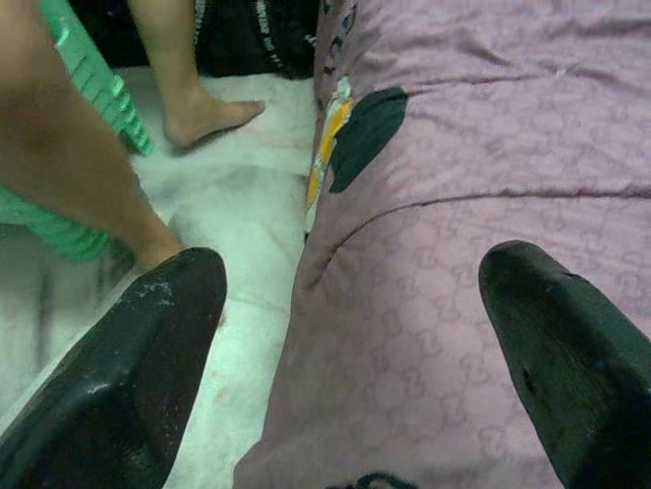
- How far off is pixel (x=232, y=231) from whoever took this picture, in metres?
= 0.775
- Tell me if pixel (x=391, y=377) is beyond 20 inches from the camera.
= Nope.
